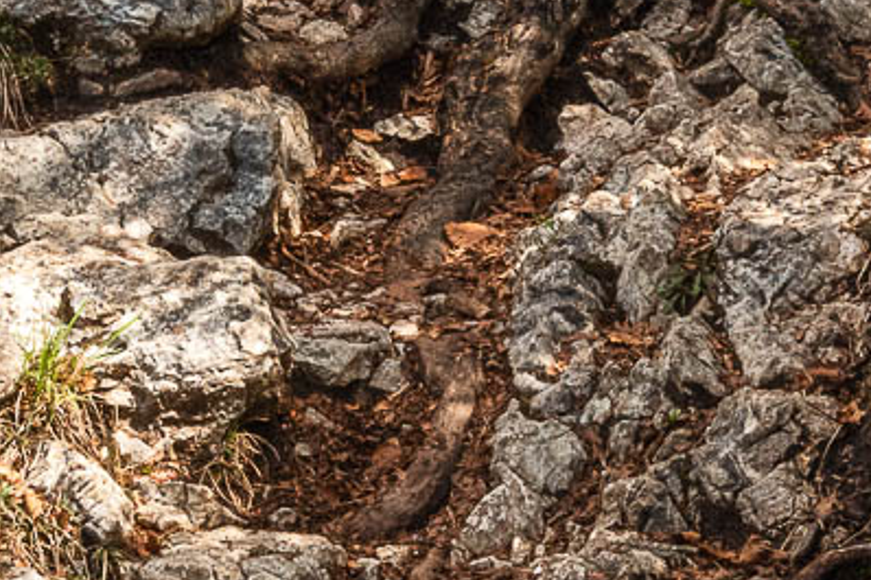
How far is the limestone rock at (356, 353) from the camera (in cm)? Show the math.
Edge pixels: (291, 359), (403, 359)
Real size ≈ 37.0 cm
Apparent size = 403 - 291 = 112 px
Focal length ≈ 1800 px
Distance from the camera = focal length × real size / apparent size = 1800 × 37.0 / 112 = 594.6 cm
